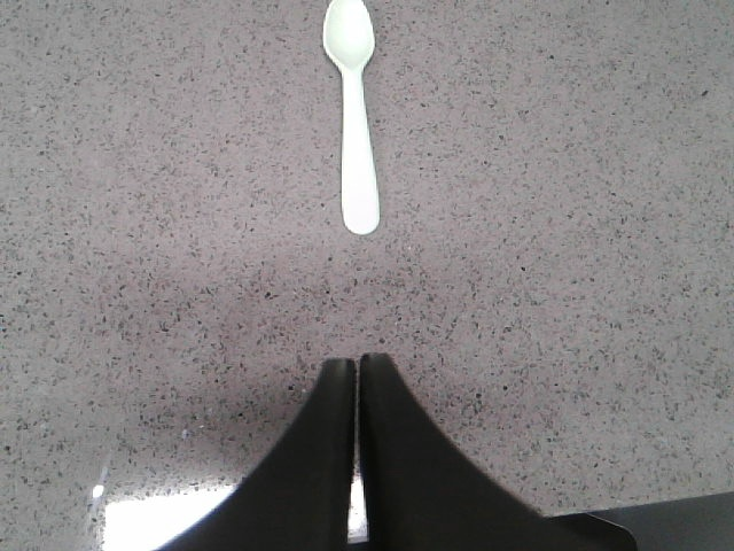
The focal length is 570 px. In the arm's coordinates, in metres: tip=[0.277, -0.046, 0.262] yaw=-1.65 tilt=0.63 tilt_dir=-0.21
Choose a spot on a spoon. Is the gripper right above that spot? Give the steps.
Spoon: pixel (357, 127)
Where the gripper would land: (314, 392)
Error right in the image ≈ 0.022 m
Error up in the image ≈ 0.152 m
Image right, in the arm's axes = (cos(yaw), sin(yaw)) = (cos(-1.65), sin(-1.65)) = (-0.079, -0.997)
Image up, in the arm's axes = (-sin(yaw), cos(yaw)) = (0.997, -0.079)
Move = error right × image right + error up × image up = 0.022 × (-0.079, -0.997) + 0.152 × (0.997, -0.079) = (0.150, -0.034) m
Target = tip + move = (0.277, -0.046) + (0.150, -0.034) = (0.427, -0.080) m
Distance to move = √(0.150² + (-0.034)²) = 0.154 m
Lined up (within 0.02 m)? 0.154 ≥ 0.02, so no
